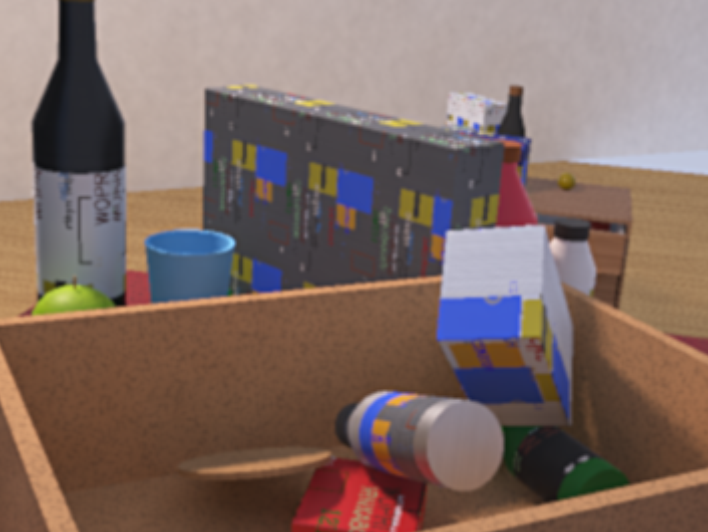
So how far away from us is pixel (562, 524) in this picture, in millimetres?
443
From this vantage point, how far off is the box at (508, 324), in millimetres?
591
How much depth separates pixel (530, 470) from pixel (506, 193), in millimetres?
155
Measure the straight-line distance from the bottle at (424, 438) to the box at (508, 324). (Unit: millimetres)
85
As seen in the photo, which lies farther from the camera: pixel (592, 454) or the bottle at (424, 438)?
pixel (592, 454)
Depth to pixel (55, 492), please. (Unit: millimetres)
433
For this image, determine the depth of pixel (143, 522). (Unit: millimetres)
629
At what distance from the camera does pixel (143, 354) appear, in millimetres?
651
